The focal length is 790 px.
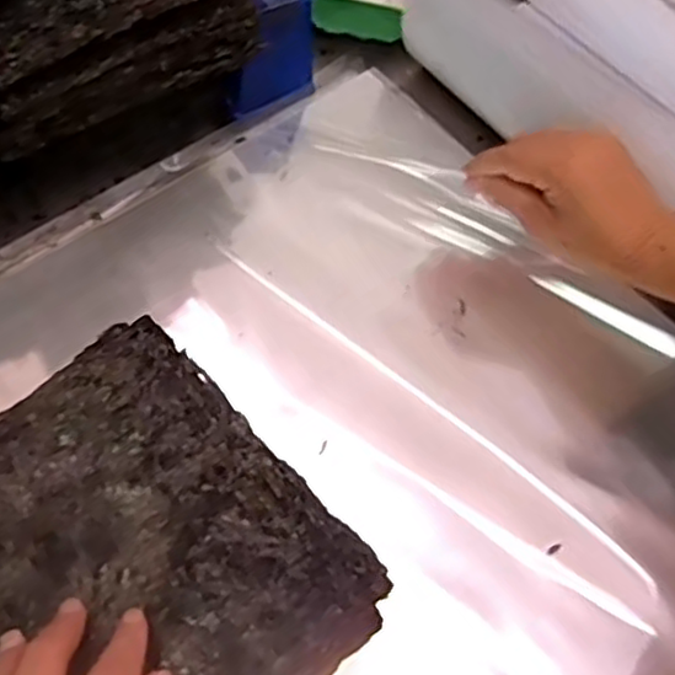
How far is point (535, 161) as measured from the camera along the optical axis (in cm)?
47.6

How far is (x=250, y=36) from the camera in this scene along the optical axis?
0.475 m

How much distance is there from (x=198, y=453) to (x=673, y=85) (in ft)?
1.542

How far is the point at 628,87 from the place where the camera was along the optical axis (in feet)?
2.130

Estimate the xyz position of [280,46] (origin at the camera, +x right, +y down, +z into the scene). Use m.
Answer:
(-0.046, -0.206, 0.553)

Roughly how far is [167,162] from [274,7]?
5.07 inches

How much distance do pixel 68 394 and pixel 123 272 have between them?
179 mm

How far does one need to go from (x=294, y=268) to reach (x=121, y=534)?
267mm

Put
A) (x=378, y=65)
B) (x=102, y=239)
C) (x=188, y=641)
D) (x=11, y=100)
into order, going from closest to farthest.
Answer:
(x=188, y=641), (x=11, y=100), (x=102, y=239), (x=378, y=65)

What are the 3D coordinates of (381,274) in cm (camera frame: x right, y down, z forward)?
(2.4, -4.5, 57.7)

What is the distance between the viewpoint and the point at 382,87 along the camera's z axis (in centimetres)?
62.4

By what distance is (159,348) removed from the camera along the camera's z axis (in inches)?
15.16

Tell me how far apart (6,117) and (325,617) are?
0.315 meters

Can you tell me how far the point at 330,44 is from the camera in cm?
63.5

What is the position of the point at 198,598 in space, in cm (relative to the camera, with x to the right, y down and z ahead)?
(-6.5, 11.5, 34.6)

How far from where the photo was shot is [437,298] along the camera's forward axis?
578 mm

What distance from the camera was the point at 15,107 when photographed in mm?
418

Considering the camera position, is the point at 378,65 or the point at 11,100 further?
the point at 378,65

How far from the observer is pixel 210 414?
37.8 cm

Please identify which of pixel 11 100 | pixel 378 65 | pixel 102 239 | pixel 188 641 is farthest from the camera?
pixel 378 65

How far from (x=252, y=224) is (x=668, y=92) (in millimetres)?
324

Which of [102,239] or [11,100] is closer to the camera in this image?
[11,100]
